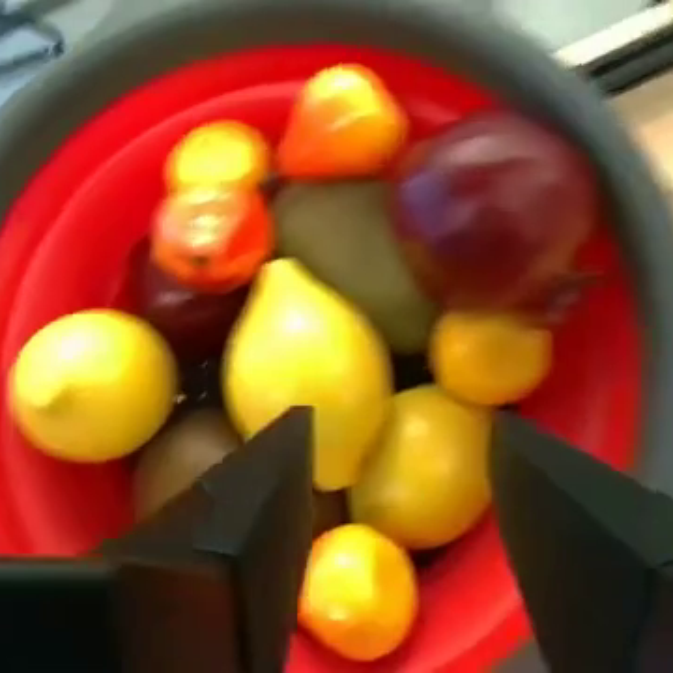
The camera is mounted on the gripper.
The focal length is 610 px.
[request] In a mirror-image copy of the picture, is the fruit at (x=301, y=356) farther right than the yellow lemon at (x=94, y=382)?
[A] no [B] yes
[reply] A
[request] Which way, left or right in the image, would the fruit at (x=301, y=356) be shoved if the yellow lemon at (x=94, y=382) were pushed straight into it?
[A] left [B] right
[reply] B
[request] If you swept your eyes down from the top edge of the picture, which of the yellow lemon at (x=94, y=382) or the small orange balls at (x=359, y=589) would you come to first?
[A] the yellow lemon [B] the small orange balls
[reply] A
